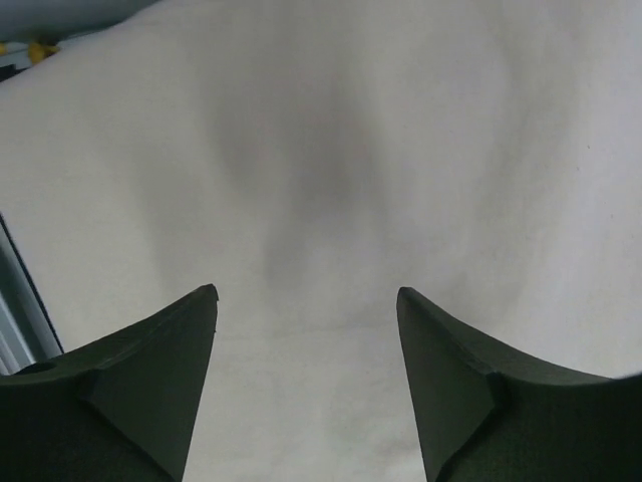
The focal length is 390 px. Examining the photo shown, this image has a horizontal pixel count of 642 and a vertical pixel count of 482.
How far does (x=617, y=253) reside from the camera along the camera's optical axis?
0.626 feet

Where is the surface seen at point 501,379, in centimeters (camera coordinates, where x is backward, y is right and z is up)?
(-6.5, 2.9, -2.2)

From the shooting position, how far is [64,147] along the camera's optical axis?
0.614ft

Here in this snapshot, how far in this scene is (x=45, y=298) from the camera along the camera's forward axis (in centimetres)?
21.2

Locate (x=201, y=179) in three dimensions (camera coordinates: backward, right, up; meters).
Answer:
(-0.188, -0.059, 0.032)

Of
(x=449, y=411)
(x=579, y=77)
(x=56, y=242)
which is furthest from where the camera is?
(x=56, y=242)

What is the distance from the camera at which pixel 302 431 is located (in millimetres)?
229

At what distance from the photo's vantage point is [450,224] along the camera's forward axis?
18.9 cm

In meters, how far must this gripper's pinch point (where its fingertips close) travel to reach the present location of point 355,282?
0.056

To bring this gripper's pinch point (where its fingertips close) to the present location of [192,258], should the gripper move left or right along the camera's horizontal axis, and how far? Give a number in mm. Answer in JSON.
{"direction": "left", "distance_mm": 61}

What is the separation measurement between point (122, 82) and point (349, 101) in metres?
0.104

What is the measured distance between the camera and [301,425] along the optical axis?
228 millimetres

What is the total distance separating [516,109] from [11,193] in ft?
0.807

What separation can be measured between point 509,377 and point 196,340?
0.310 feet

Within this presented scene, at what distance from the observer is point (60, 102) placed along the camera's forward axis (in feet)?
0.596

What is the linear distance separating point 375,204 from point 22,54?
19.6 cm

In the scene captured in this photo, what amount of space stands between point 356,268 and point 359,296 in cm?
1.5

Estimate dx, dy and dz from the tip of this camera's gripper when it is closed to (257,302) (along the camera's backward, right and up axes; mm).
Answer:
(-57, -28, -11)

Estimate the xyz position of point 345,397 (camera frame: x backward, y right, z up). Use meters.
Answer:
(-0.221, 0.012, -0.085)

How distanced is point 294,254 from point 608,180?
0.499ft

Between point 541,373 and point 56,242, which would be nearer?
point 541,373

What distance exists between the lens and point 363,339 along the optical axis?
0.209 metres

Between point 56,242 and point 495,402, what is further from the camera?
point 56,242

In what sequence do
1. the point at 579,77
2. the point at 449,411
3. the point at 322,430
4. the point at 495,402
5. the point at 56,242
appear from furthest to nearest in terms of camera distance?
the point at 322,430 → the point at 56,242 → the point at 579,77 → the point at 449,411 → the point at 495,402

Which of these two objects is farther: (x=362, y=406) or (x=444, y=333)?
(x=362, y=406)

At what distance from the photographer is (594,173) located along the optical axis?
0.180 meters

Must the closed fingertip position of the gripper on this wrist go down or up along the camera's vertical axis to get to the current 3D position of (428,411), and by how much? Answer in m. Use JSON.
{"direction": "down", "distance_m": 0.027}
